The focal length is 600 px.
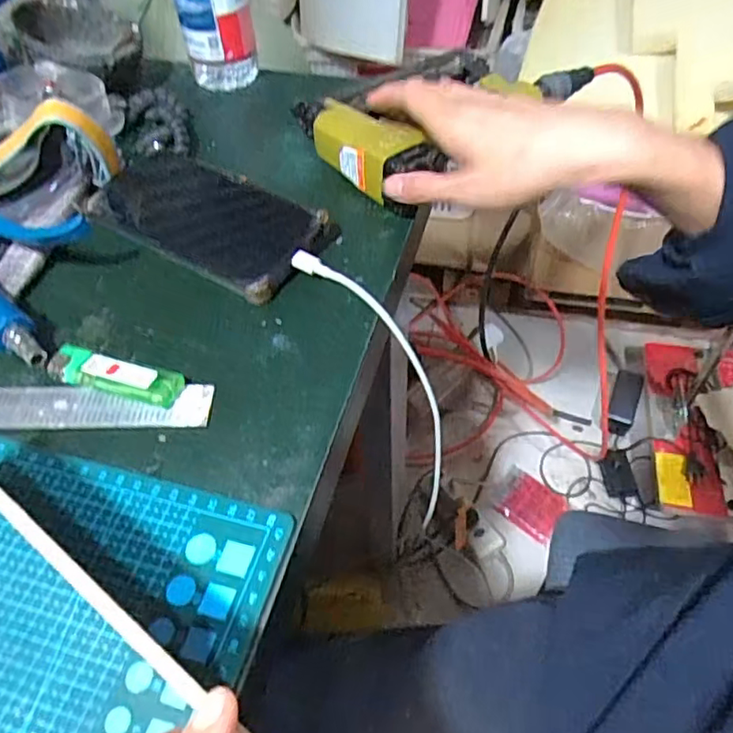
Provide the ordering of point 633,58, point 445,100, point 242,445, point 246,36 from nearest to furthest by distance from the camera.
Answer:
point 242,445 < point 445,100 < point 246,36 < point 633,58

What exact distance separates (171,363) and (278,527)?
0.418 feet

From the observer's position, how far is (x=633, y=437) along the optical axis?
1141mm

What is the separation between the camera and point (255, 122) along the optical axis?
51.6 centimetres

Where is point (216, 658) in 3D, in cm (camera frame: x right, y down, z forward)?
(-6.0, 11.6, 23.9)

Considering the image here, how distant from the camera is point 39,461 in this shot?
0.300 metres

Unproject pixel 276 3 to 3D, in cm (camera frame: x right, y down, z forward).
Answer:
(-18.5, -74.2, 122.8)

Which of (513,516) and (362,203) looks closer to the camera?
(362,203)

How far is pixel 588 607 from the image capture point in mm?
425

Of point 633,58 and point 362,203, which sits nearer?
point 362,203

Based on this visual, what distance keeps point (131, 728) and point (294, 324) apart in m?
0.215

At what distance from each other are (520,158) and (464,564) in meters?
0.803

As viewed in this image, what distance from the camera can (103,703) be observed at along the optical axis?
0.229 metres

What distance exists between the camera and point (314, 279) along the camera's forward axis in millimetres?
375

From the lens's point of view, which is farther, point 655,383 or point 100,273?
point 655,383

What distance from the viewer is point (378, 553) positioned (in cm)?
96.8

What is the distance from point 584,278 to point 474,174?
2.683 feet

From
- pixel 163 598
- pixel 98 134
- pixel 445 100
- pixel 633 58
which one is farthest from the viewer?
pixel 633 58

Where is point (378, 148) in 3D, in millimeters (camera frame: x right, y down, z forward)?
(8, -149, 408)

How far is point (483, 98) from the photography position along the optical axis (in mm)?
376

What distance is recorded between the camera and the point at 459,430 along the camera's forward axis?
1212 millimetres

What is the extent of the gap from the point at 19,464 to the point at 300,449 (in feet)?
0.460

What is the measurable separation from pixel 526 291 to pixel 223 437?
106.1cm
